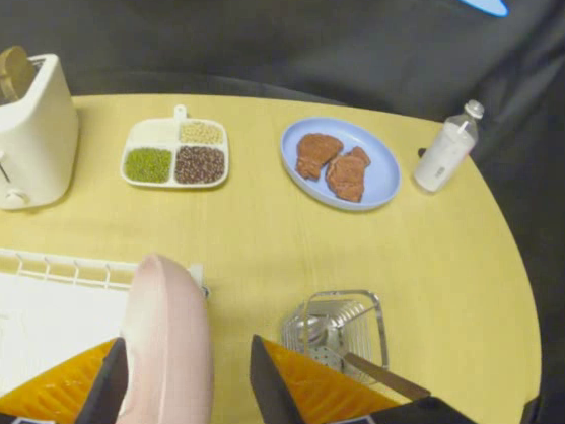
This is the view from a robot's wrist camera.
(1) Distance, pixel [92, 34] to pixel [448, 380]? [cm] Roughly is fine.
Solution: 92 cm
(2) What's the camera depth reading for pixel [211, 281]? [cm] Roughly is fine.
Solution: 36 cm
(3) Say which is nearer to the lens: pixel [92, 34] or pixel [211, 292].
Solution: pixel [211, 292]
